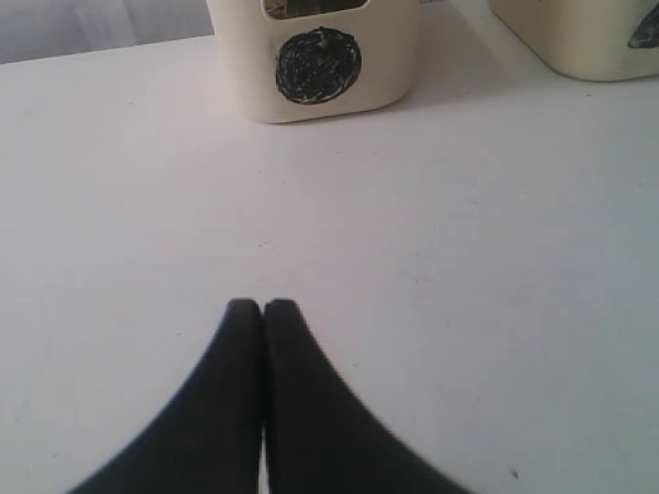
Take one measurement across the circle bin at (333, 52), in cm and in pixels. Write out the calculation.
True span ≈ 15.9 cm
Edges: (211, 13), (420, 13)
Span in pixels = 420 - 211 = 209 px
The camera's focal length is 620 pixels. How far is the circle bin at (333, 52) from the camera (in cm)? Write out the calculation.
Distance = focal length * true span / span in pixels = 620 * 15.9 / 209 = 47.2 cm
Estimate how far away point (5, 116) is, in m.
0.613
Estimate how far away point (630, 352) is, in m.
0.293
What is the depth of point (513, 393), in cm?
28.3
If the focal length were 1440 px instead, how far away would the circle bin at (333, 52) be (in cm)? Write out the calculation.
Distance = focal length * true span / span in pixels = 1440 * 15.9 / 209 = 109.6 cm
